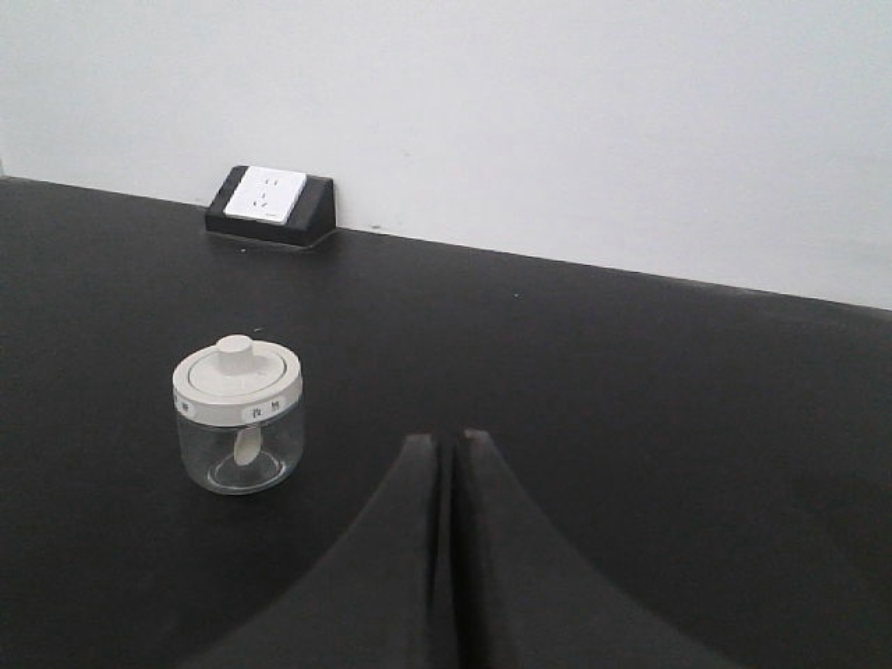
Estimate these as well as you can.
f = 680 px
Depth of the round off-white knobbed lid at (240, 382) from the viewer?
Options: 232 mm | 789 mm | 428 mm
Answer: 428 mm
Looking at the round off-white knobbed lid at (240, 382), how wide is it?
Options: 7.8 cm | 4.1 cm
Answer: 7.8 cm
